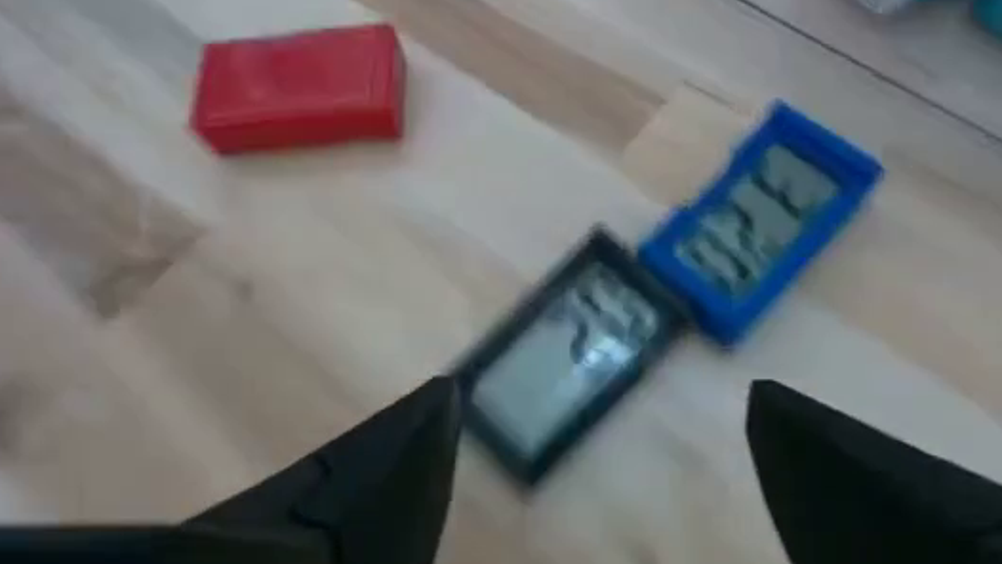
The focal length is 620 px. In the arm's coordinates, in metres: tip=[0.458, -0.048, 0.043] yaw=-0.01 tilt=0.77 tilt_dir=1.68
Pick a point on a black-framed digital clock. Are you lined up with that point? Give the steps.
Black-framed digital clock: pixel (561, 359)
Spot straight below the gripper: (613, 453)
Gap right in the picture: about -0.012 m
Gap up in the picture: about 0.022 m
Picture right, in the arm's axes = (cos(yaw), sin(yaw)) = (cos(-0.01), sin(-0.01)) = (1.000, -0.010)
Picture up, in the arm's axes = (-sin(yaw), cos(yaw)) = (0.010, 1.000)
Move = gap right * picture right + gap up * picture up = -0.012 * (1.000, -0.010) + 0.022 * (0.010, 1.000) = (-0.012, 0.022) m
New position = tip + move = (0.458, -0.048) + (-0.012, 0.022) = (0.446, -0.026) m
Length of the move = sqrt((-0.012)^2 + 0.022^2) = 0.025 m
Lined up (within 0.02 m)? 0.025 >= 0.02, so no
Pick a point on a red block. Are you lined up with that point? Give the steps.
Red block: pixel (303, 88)
Spot straight below the gripper: (613, 453)
Gap right in the picture: about -0.092 m
Gap up in the picture: about 0.110 m
Picture right, in the arm's axes = (cos(yaw), sin(yaw)) = (cos(-0.01), sin(-0.01)) = (1.000, -0.010)
Picture up, in the arm's axes = (-sin(yaw), cos(yaw)) = (0.010, 1.000)
Move = gap right * picture right + gap up * picture up = -0.092 * (1.000, -0.010) + 0.110 * (0.010, 1.000) = (-0.091, 0.111) m
New position = tip + move = (0.458, -0.048) + (-0.091, 0.111) = (0.367, 0.063) m
Length of the move = sqrt((-0.091)^2 + 0.111^2) = 0.144 m
Lined up (within 0.02 m)? 0.144 >= 0.02, so no
